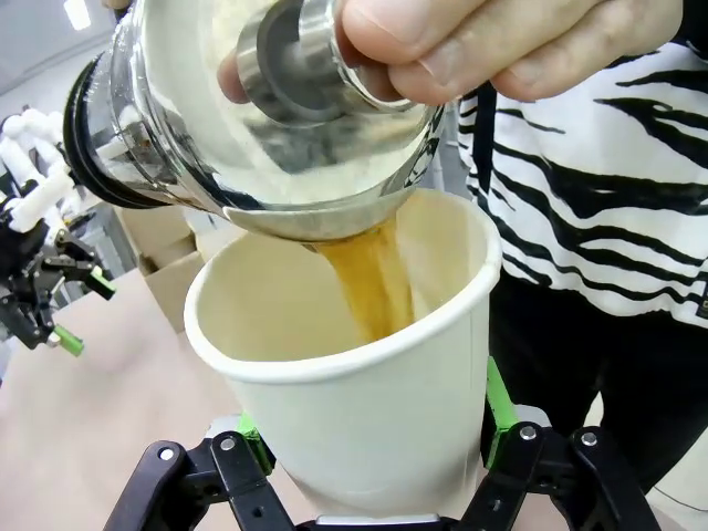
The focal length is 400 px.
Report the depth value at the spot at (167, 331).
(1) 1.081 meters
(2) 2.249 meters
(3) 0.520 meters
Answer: 3
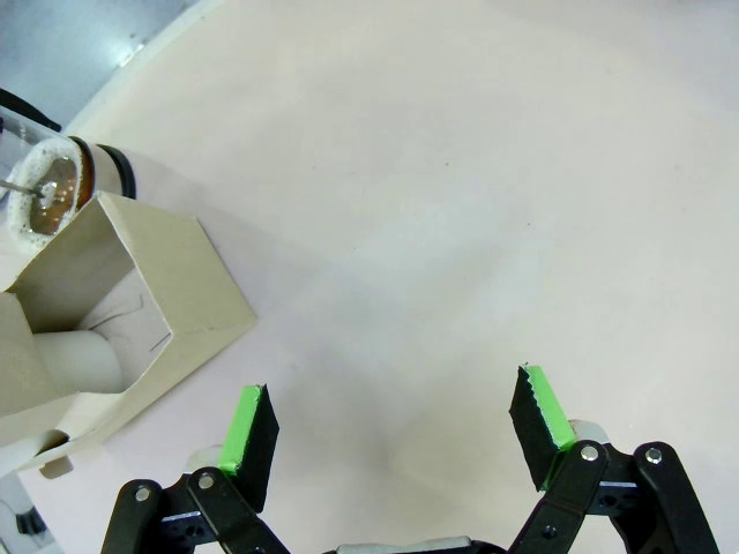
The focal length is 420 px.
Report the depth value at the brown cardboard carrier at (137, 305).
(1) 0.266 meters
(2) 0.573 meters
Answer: 1
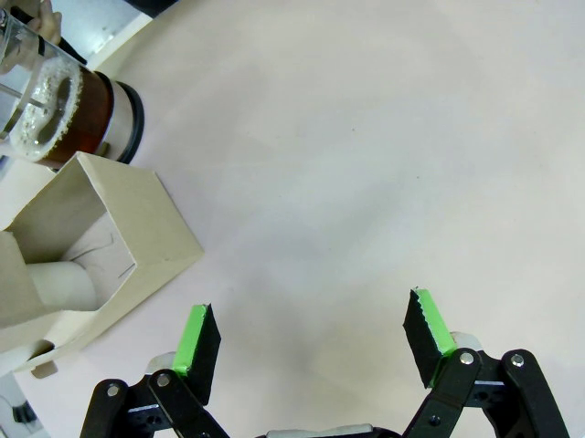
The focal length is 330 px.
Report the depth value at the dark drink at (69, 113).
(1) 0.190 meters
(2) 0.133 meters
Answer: 1
